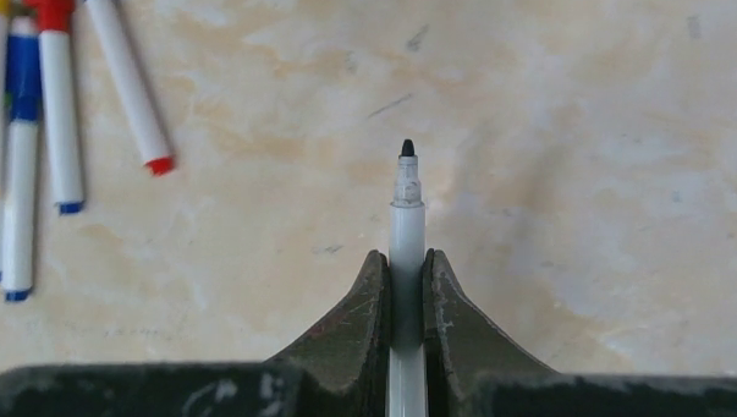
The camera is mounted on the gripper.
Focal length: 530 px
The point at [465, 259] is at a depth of 7 in.
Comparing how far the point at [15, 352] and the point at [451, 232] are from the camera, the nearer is the point at [451, 232].
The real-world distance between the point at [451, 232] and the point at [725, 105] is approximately 4 in.
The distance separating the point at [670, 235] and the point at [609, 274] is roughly 1 in.
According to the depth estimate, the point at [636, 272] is 7 in from the camera.
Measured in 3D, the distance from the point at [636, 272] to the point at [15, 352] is 10 in.
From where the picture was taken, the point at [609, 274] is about 7 in away.
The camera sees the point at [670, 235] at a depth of 6 in.
